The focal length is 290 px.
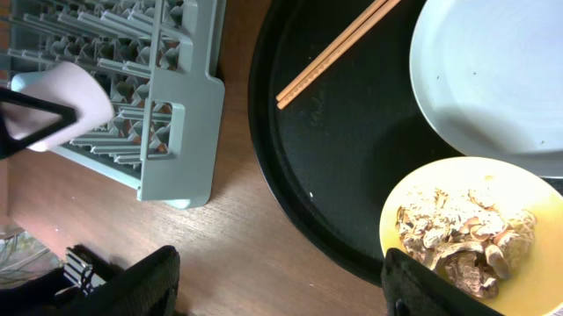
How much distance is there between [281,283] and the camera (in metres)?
0.335

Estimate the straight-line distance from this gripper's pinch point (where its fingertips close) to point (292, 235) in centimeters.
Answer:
23.7

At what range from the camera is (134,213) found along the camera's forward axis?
46.9 cm

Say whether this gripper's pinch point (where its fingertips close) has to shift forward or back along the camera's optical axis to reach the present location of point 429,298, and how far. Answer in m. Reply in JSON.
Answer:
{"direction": "back", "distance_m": 0.029}

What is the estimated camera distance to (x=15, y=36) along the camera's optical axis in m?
0.531

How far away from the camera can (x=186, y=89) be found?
31.5 centimetres

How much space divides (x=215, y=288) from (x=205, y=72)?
28.3 centimetres

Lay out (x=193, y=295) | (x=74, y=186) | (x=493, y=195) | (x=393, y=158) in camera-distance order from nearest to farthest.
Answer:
(x=493, y=195) → (x=393, y=158) → (x=193, y=295) → (x=74, y=186)

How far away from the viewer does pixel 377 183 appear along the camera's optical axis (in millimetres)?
273

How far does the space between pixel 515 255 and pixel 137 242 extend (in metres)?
0.489

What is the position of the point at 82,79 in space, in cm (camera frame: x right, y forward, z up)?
(-21.7, 31.2, 8.6)

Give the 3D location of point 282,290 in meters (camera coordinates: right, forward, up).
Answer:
(0.004, 0.335, -0.158)

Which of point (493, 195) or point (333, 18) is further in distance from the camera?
point (333, 18)

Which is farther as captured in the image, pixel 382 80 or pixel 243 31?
pixel 243 31

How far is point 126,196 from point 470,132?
0.489m

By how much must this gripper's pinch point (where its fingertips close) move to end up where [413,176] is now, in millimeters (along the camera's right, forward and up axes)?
(103, 123, 20)

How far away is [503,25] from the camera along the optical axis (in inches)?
8.54

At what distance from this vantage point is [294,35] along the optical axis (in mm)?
309

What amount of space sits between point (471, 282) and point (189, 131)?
301mm

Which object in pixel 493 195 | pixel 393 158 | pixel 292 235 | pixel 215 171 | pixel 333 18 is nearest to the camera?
pixel 493 195

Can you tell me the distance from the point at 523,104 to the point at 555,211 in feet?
0.267

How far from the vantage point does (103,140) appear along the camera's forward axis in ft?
1.477

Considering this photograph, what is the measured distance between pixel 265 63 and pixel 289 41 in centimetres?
3.6

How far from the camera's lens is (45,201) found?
2.057 ft

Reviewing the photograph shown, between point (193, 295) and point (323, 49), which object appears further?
point (193, 295)

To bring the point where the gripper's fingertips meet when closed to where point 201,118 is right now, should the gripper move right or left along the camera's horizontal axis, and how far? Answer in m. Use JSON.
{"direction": "left", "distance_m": 0.092}

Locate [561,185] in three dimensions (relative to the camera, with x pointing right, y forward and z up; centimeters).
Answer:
(20.7, 20.8, -2.1)
